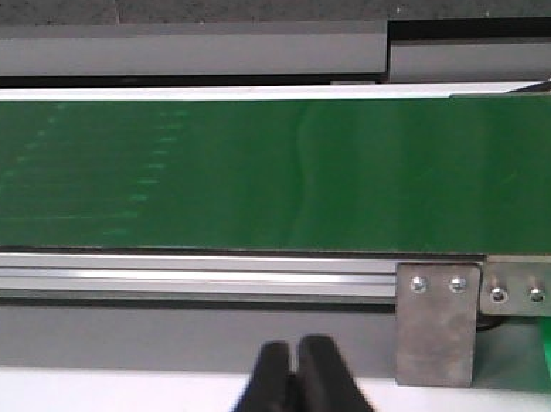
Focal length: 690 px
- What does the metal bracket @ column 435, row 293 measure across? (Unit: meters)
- 0.03 m
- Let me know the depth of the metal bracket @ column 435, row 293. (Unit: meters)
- 0.29 m
